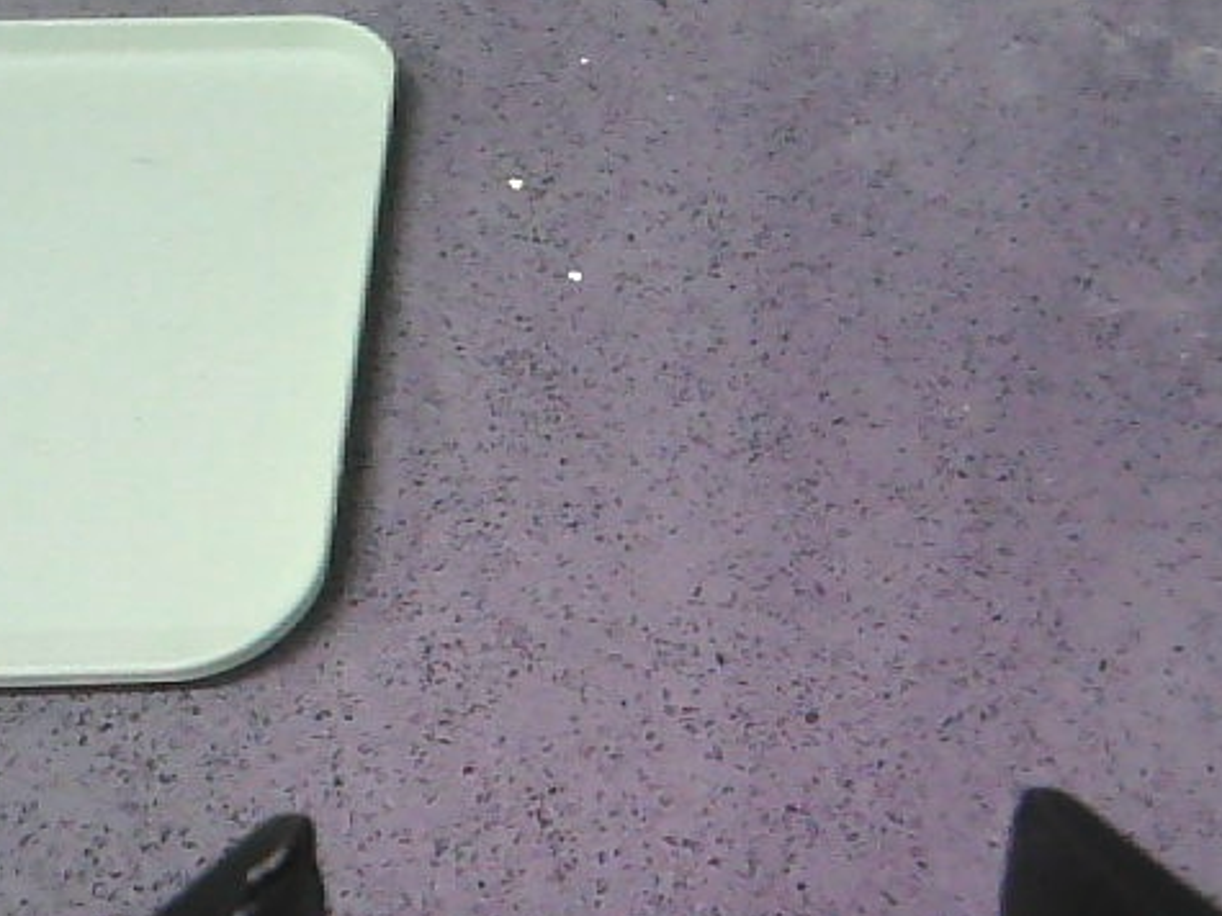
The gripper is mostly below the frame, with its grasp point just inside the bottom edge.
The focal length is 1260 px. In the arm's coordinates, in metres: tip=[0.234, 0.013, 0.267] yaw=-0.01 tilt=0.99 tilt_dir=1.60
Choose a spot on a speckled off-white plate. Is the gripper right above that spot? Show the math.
Speckled off-white plate: at (109, 219)
Going straight down, the gripper lands: below the image
Gap right in the image ≈ -0.187 m
Gap up in the image ≈ 0.283 m
Image right, in the arm's axes = (cos(yaw), sin(yaw)) = (cos(-0.01), sin(-0.01)) = (1.000, -0.010)
Image up, in the arm's axes = (-sin(yaw), cos(yaw)) = (0.010, 1.000)
Move = gap right · image right + gap up · image up = -0.187 · (1.000, -0.010) + 0.283 · (0.010, 1.000) = (-0.184, 0.285) m
New position = tip + move = (0.234, 0.013) + (-0.184, 0.285) = (0.050, 0.298) m
Length of the move = √((-0.184)² + 0.285²) = 0.339 m
Lined up (within 0.02 m)? 0.339 ≥ 0.02, so no
